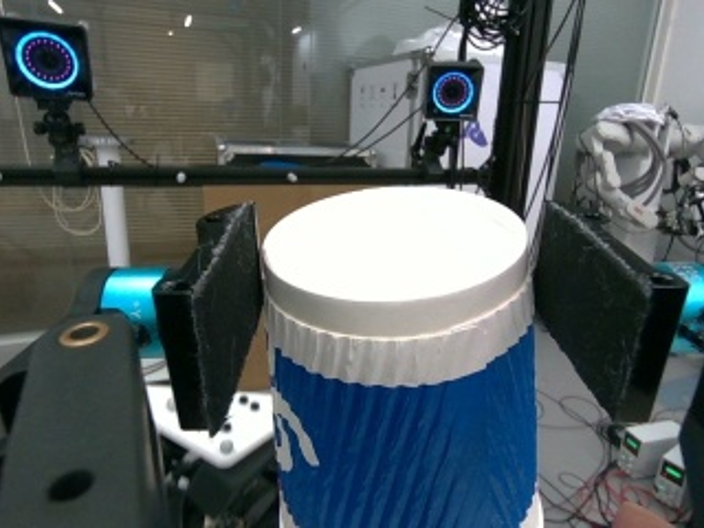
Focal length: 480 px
> camera to the spot at (3, 280) distance pls
Tell me briefly.
Estimated at 219 centimeters.
> camera to the spot at (333, 390) distance pls
Tell me briefly.
Estimated at 8 centimeters.
> camera to the spot at (335, 372) distance pls
Tell me briefly.
Estimated at 8 centimeters.
